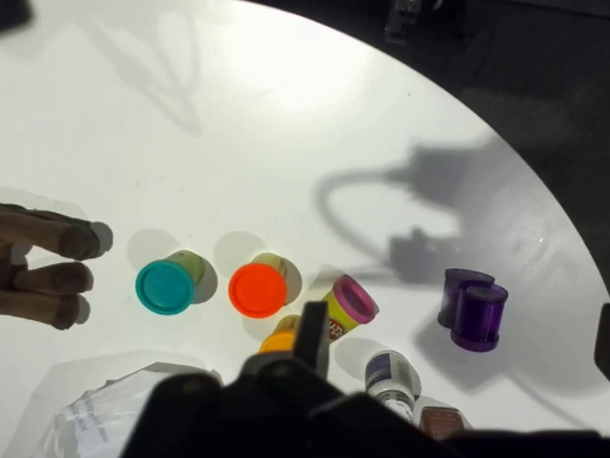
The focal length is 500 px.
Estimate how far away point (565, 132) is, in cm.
118.8
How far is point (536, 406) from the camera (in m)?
0.539
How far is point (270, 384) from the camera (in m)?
0.110
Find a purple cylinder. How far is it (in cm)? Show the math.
Position in the image: (481, 300)
Edge pixels: (471, 350), (485, 286)
Span in the image = √((485 - 471)² + (350 - 286)²) = 66 px
True span ≈ 6.1 cm
Distance from the camera = focal length · true span / span in the image = 500 · 6.1 / 66 = 46.2 cm
